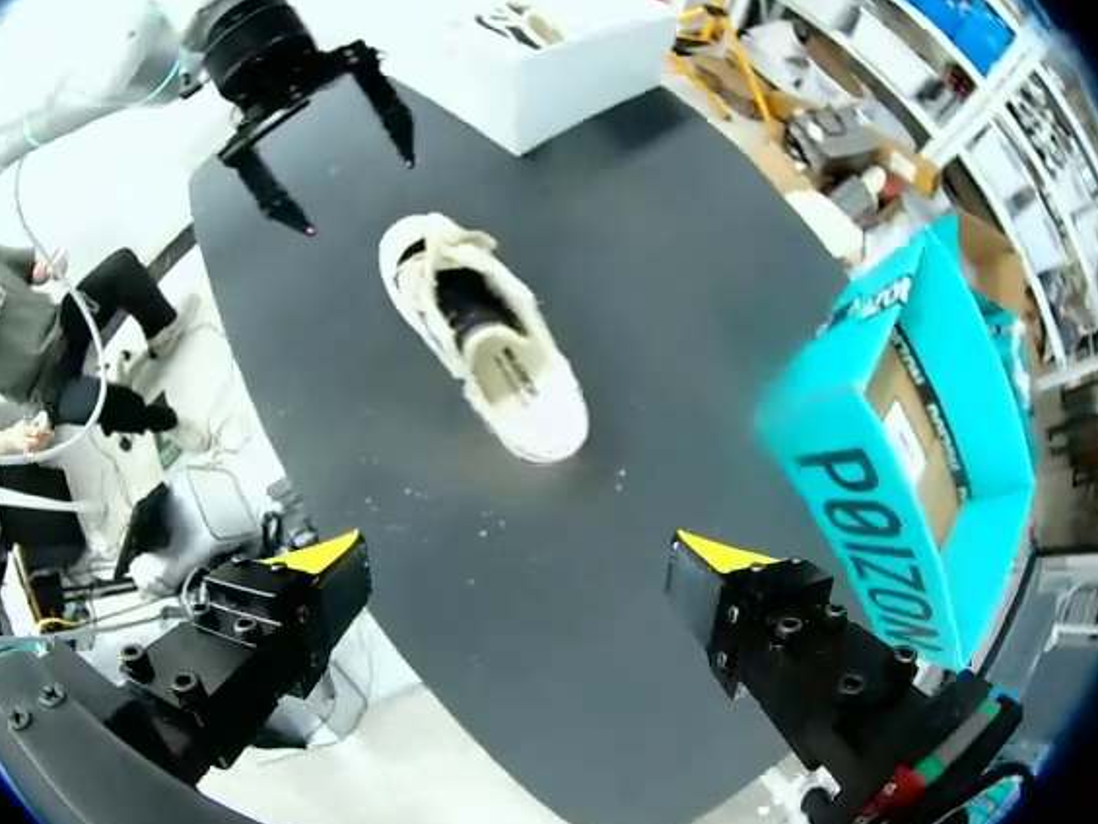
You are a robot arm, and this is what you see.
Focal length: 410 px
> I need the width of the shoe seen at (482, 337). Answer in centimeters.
About 8.6 centimeters across.
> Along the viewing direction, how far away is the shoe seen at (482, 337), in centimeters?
29.3 centimeters.
